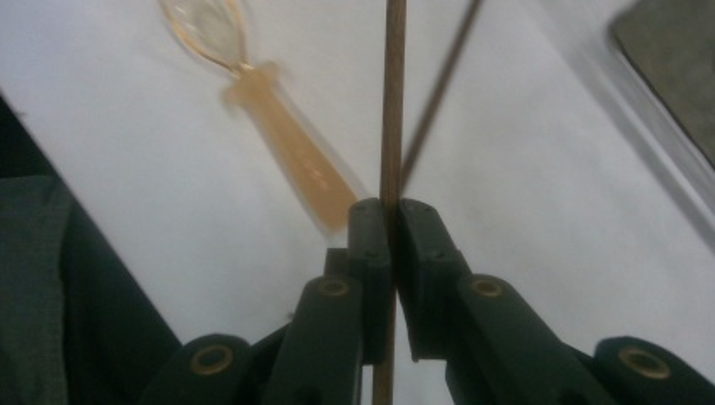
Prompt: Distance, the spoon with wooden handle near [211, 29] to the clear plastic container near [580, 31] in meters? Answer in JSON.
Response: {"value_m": 0.173}

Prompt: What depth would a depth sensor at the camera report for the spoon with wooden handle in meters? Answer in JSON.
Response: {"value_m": 0.166}

